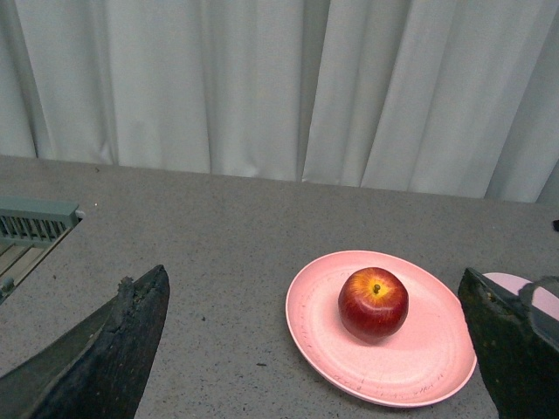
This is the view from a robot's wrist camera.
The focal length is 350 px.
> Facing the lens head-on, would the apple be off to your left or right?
left
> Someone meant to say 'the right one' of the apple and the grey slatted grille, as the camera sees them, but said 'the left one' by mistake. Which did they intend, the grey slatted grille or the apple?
the apple
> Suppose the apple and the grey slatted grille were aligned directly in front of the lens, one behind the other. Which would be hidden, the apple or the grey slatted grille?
the grey slatted grille
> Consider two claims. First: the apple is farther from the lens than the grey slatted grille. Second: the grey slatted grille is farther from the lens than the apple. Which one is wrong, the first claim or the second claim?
the first claim
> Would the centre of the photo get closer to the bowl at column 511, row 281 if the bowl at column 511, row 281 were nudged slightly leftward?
yes
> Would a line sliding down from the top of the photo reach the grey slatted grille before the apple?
yes
